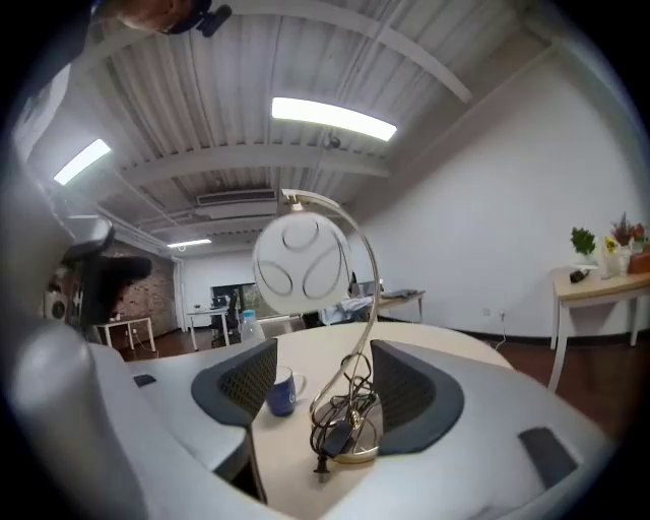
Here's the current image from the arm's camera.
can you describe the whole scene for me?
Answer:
it's a wide fisheye view of a big indoor room with white walls, a ribbed white ceiling and long bright lights. a pale table in front holds a few everyday items, with parts of the gripper showing around it. there are more tables further back and some plants on a table to the right.
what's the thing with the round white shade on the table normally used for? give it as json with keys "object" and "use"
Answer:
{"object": "lamp", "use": "lighting up a room or table"}
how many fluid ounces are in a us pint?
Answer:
16 fluid ounces
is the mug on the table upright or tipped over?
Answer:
the mug is standing upright.
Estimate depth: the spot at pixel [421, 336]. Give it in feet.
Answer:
2
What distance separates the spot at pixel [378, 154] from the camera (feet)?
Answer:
8
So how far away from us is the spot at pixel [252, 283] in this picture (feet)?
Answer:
16
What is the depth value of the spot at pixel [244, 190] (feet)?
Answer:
8
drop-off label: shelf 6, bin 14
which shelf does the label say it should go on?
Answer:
it should go on shelf 6.
